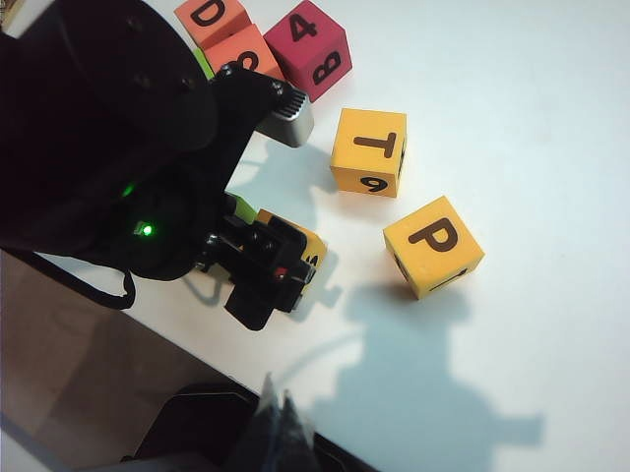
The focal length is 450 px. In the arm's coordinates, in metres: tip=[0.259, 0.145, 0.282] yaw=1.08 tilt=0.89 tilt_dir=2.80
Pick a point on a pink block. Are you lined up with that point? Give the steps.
Pink block: pixel (307, 43)
Where the gripper would land, going straight down: (374, 395)
Offset right in the image ≈ -0.045 m
Offset up in the image ≈ 0.272 m
Image right, in the arm's axes = (cos(yaw), sin(yaw)) = (cos(1.08), sin(1.08)) = (0.471, 0.882)
Image up, in the arm's axes = (-sin(yaw), cos(yaw)) = (-0.882, 0.471)
Move = offset right × image right + offset up × image up = -0.045 × (0.471, 0.882) + 0.272 × (-0.882, 0.471) = (-0.261, 0.088) m
Goal = tip + move = (0.259, 0.145) + (-0.261, 0.088) = (-0.002, 0.233) m
Distance to move = √((-0.261)² + 0.088²) = 0.275 m
Lined up (within 0.02 m)? 0.275 ≥ 0.02, so no
